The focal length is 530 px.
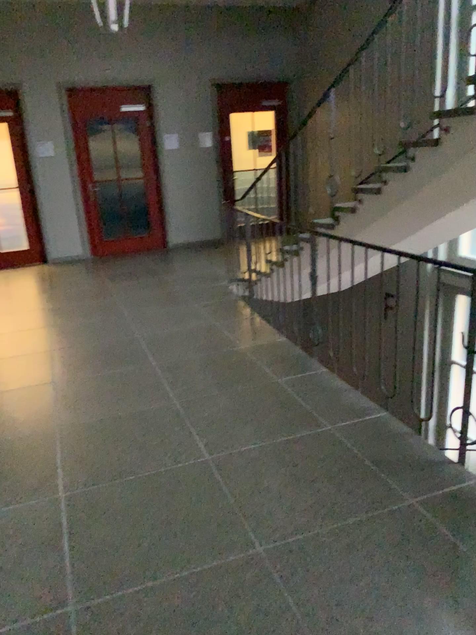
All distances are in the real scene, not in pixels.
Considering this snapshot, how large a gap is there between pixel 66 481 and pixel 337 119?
10.7ft

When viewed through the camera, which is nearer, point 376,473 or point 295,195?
point 376,473

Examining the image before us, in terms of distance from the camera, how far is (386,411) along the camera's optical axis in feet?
9.45

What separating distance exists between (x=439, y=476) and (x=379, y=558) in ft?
2.02

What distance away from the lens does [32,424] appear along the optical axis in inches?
120

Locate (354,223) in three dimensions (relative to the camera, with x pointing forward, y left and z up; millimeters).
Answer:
(4242, -949, 704)

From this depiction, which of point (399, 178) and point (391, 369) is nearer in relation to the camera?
point (391, 369)

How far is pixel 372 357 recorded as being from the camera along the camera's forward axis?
9.82ft

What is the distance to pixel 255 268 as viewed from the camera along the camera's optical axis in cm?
440

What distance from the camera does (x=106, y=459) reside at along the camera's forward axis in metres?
2.63

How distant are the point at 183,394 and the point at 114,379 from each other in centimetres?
56

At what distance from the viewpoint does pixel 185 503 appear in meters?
2.27

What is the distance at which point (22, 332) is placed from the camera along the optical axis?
463 cm

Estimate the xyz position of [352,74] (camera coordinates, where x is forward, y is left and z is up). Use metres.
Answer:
(3.94, -0.86, 1.77)

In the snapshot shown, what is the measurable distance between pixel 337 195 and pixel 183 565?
3.20m

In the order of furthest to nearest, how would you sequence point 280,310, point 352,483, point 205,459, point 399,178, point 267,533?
point 280,310 > point 399,178 > point 205,459 > point 352,483 > point 267,533

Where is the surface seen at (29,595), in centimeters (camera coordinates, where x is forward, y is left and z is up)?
(182, 72, -99)

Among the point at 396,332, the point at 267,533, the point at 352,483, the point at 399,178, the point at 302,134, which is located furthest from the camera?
the point at 302,134

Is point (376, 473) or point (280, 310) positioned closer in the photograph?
point (376, 473)

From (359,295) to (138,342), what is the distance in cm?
192

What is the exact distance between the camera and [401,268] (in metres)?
2.64

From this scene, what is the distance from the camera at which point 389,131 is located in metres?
3.64

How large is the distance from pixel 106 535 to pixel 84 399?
51.9 inches
